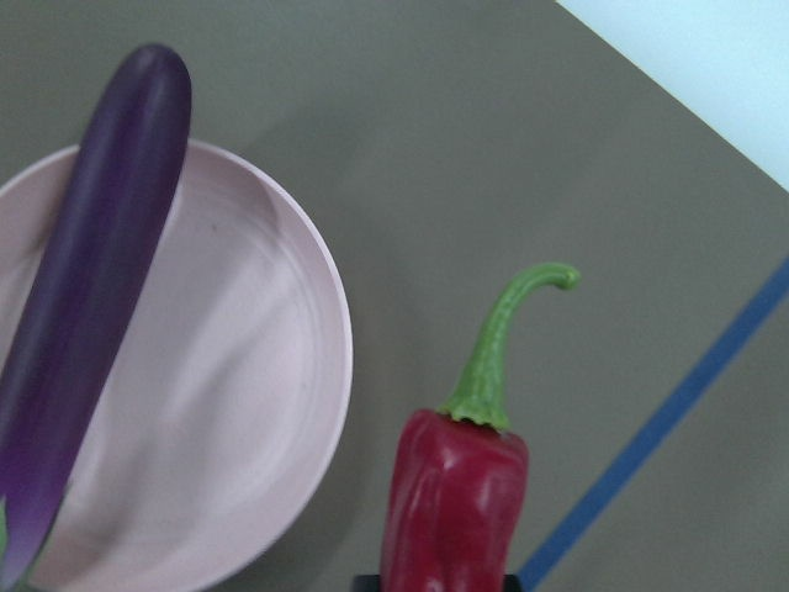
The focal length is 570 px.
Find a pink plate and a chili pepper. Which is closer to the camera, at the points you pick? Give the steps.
Pink plate: pixel (247, 406), depth ≈ 26.4 cm
Chili pepper: pixel (454, 493), depth ≈ 11.5 cm
Depths: 11.5 < 26.4
Answer: chili pepper
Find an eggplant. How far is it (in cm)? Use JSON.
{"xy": [105, 271], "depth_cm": 22.6}
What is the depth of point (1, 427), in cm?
21.6
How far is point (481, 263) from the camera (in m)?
0.274
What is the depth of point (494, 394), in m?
0.133
